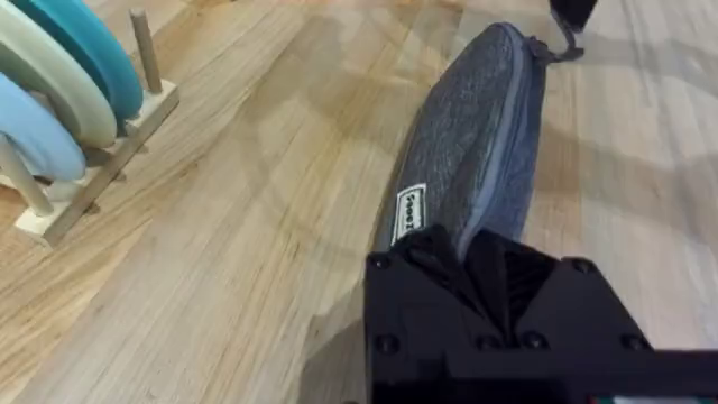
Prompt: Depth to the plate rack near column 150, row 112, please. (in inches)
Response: The plate rack near column 150, row 112 sits about 10.2 in away.

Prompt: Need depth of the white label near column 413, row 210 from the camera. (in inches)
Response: The camera is 9.0 in from the white label near column 413, row 210.

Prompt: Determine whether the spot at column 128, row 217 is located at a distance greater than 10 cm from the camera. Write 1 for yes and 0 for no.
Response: 1

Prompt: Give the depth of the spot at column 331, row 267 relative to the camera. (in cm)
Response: Approximately 24.6 cm.

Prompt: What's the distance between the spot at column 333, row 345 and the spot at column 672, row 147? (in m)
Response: My estimate is 0.401 m.

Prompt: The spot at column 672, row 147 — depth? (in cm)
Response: Roughly 40.8 cm from the viewpoint.

